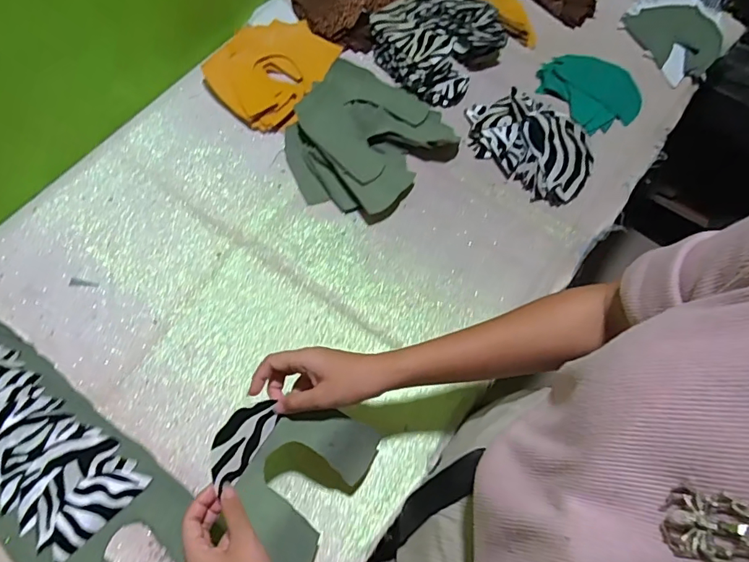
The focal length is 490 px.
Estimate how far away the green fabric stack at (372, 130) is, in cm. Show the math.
Edges: (411, 94), (308, 204)
Physical span: about 20.5 cm
Apparent span = sqrt((411 - 308)^2 + (204 - 94)^2) = 151 px
Distance from the camera = focal length * physical span / apparent span = 490 * 20.5 / 151 = 66.5 cm
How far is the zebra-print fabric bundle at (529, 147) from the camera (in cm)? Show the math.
Edges: (466, 110), (579, 194)
Physical span: about 19.0 cm
Apparent span = sqrt((579 - 466)^2 + (194 - 110)^2) = 141 px
Distance from the camera = focal length * physical span / apparent span = 490 * 19.0 / 141 = 66.0 cm
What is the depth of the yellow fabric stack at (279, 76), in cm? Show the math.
Edges: (306, 24), (233, 114)
Physical span: about 17.2 cm
Apparent span = sqrt((306 - 233)^2 + (114 - 24)^2) = 116 px
Distance from the camera = focal length * physical span / apparent span = 490 * 17.2 / 116 = 72.7 cm
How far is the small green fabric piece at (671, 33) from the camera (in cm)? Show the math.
Edges: (625, 31), (721, 31)
Physical span: about 14.3 cm
Apparent span = 721 - 625 = 96 px
Distance from the camera = focal length * physical span / apparent span = 490 * 14.3 / 96 = 73.0 cm
